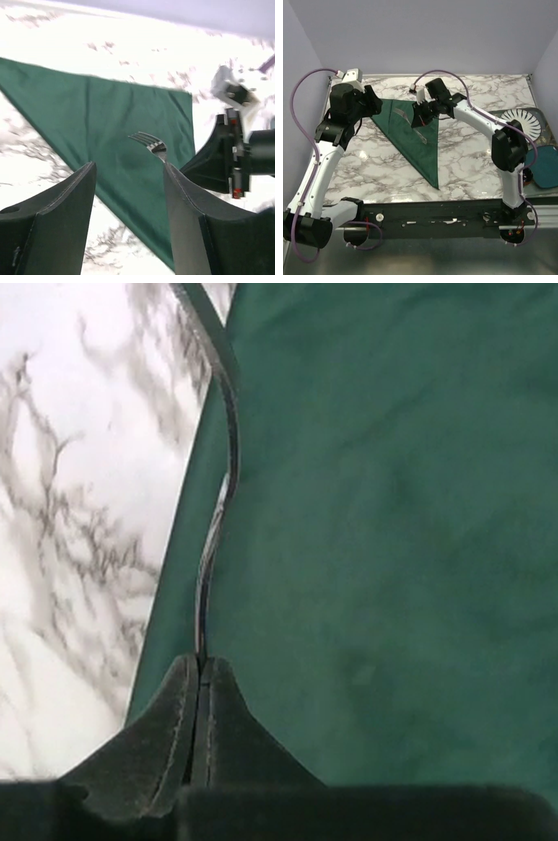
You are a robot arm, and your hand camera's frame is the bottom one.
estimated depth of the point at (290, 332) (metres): 0.263
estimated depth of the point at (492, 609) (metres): 0.241
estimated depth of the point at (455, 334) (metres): 0.243
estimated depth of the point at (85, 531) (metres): 0.313
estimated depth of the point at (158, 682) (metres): 0.292
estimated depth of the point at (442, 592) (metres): 0.247
